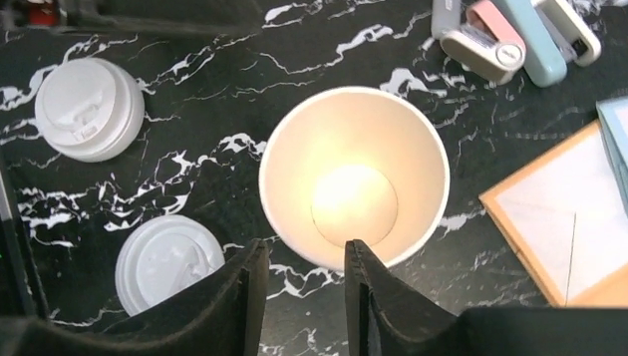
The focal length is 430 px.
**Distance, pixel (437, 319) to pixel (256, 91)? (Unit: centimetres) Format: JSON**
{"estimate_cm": 33.7}

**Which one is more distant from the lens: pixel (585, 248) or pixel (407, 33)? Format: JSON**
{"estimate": "pixel (407, 33)"}

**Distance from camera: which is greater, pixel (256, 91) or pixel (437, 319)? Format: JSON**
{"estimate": "pixel (256, 91)"}

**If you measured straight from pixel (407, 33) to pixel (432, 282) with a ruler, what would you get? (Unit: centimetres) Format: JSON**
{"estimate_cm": 21.6}

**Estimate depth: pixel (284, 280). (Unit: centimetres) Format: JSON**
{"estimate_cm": 35.5}

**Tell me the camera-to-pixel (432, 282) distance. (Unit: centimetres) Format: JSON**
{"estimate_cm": 34.2}

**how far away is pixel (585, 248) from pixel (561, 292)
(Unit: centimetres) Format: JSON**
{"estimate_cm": 4.0}

